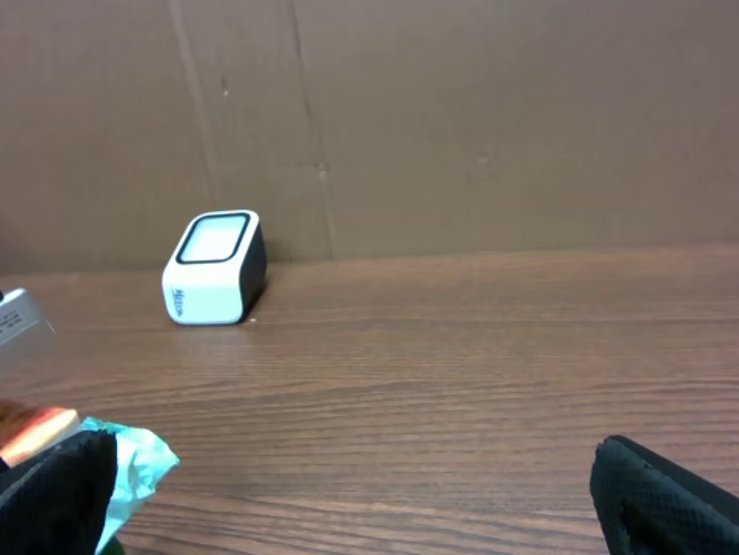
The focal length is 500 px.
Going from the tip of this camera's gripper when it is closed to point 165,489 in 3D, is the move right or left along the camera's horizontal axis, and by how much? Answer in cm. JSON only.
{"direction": "left", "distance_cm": 13.6}

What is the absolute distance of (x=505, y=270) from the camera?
568 mm

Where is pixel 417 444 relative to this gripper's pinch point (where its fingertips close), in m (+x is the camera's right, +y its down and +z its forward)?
(0.036, 0.081, 0.252)

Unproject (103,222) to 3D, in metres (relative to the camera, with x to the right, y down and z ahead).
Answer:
(-0.376, -0.077, 0.694)

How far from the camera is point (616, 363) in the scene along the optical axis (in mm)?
400

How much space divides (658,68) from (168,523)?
587 millimetres

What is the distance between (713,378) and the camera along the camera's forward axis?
371 millimetres

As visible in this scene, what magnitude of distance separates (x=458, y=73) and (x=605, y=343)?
314 millimetres

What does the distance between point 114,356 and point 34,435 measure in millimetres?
323

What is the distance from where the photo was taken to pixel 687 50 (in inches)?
19.44

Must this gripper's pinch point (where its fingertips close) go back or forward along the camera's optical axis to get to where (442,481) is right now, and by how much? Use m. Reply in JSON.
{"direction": "forward", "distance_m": 0.221}

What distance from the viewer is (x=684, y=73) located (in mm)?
503

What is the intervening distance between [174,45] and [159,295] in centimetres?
29.9

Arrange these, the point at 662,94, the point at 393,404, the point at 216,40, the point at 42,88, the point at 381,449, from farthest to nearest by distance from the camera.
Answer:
the point at 42,88, the point at 216,40, the point at 662,94, the point at 393,404, the point at 381,449

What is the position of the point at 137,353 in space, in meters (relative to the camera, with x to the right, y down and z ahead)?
(-0.236, 0.078, 0.500)

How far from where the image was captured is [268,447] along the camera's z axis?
1.180 feet

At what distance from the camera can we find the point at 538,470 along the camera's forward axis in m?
0.316

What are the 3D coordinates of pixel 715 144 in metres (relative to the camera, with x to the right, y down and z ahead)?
(0.361, -0.139, 0.526)

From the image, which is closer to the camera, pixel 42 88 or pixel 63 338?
pixel 63 338

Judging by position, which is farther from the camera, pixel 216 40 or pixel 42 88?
pixel 42 88

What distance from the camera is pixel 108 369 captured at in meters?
0.480

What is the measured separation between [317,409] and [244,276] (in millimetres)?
193

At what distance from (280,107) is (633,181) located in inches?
16.02

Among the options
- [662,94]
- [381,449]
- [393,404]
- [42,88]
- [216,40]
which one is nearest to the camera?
[381,449]

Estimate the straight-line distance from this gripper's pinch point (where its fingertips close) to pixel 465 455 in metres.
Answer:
0.262

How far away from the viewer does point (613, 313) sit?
0.464 metres

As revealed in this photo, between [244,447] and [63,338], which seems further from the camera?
[63,338]
